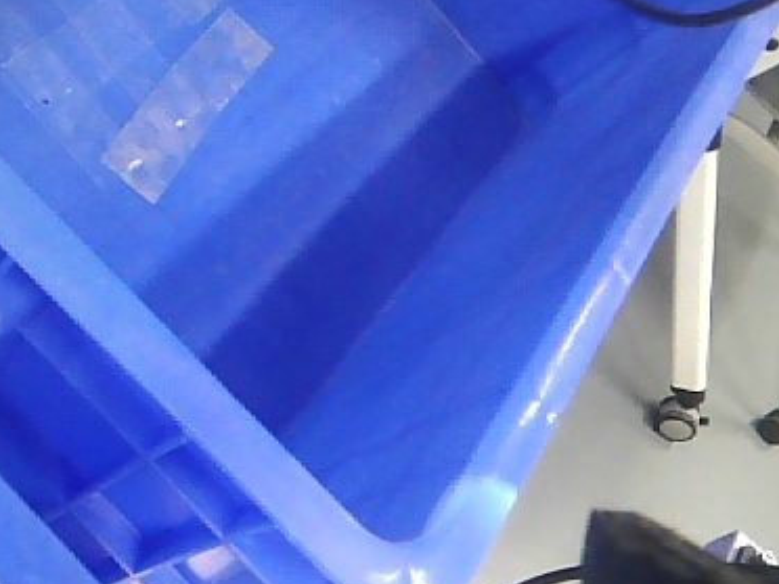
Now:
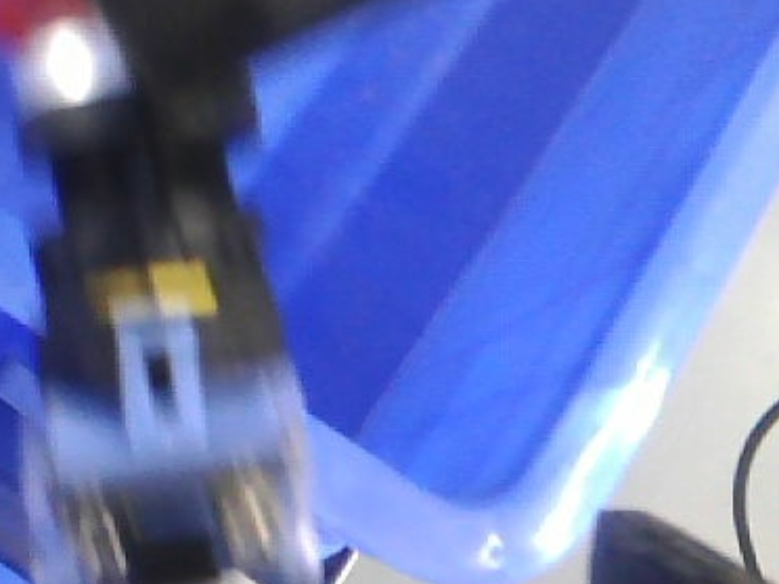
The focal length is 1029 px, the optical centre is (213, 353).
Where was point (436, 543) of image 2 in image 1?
[371, 568]
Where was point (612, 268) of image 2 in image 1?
[473, 405]
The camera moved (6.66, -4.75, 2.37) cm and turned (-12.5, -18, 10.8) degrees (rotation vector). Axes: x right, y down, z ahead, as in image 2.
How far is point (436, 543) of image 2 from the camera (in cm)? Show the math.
Match in image 1: (371, 568)
Lens distortion: small
Without the rotation = (371, 568) rotated by (12.5, 18, -10.8) degrees = (744, 282)
Parallax in x = 744 - 436 = 308 px
Pixels from centre = 744 - 213 = 531 px
Depth = (focal length * move right - pixels from centre * move ahead) / parallax = (1029 * 6.66 - 531 * 2.37) / 308 = (6853.14 - 1258.47) / 308 = 5594.67 / 308 = 18.2 cm
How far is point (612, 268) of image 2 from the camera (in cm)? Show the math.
Match in image 1: (473, 405)
Lens distortion: small
Without the rotation = (473, 405) rotated by (12.5, 18, -10.8) degrees = (852, 76)
Parallax in x = 852 - 612 = 240 px
Pixels from centre = 852 - 213 = 639 px
Depth = (focal length * move right - pixels from centre * move ahead) / parallax = (1029 * 6.66 - 639 * 2.37) / 240 = (6853.14 - 1514.43) / 240 = 5338.71 / 240 = 22.2 cm
